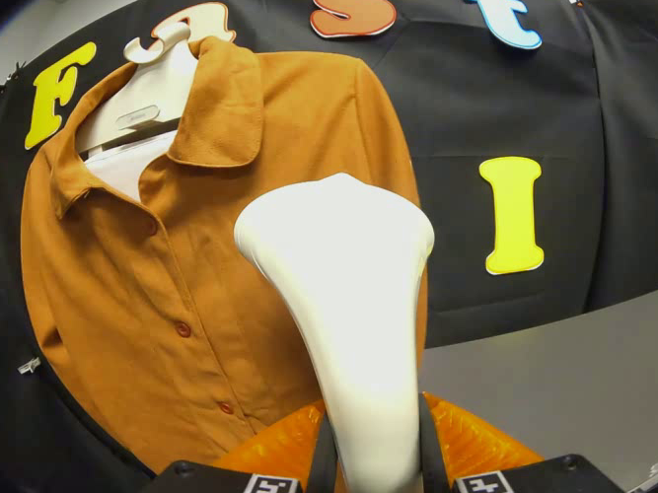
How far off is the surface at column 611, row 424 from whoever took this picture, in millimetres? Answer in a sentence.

The distance between the lens and the surface at column 611, row 424 is 158 millimetres.

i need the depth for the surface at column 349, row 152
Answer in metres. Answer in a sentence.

In camera coordinates, the surface at column 349, row 152 has a depth of 0.227 metres.

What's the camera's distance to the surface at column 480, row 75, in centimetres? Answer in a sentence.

From where the picture was taken, the surface at column 480, row 75 is about 59.3 centimetres away.

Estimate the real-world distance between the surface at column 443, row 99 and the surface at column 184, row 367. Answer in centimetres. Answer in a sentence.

distance from the surface at column 443, row 99 to the surface at column 184, row 367 is roughly 72.2 centimetres

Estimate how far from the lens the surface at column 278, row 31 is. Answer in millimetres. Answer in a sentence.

The estimated depth of the surface at column 278, row 31 from the camera is 556 millimetres.

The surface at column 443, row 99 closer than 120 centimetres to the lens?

yes

